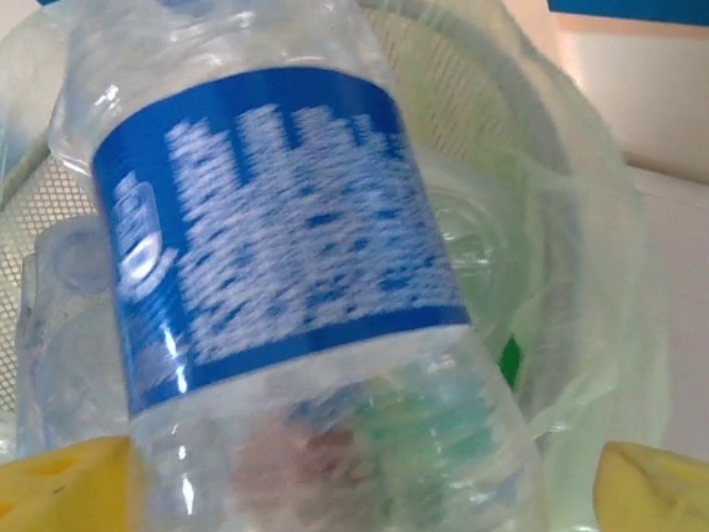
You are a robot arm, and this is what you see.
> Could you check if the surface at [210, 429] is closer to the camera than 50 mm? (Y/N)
N.
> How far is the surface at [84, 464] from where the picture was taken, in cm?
About 8.0 cm.
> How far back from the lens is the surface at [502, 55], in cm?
About 15.2 cm.
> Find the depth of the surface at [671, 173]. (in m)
About 0.442 m.
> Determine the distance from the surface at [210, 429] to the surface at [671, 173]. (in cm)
About 45.5 cm.
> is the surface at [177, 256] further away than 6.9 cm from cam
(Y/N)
Y.
